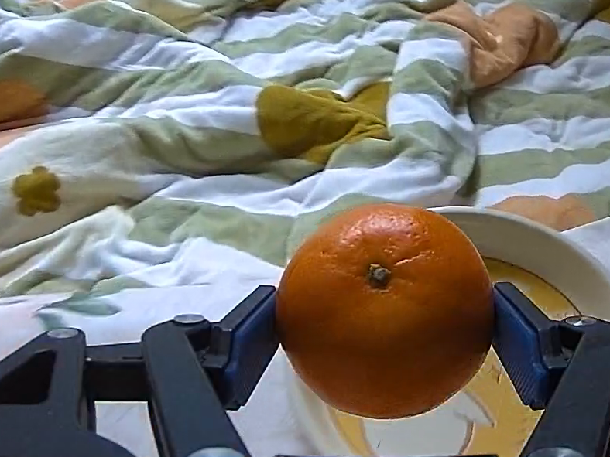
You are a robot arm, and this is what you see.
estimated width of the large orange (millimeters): 50
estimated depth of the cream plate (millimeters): 337
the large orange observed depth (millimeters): 121
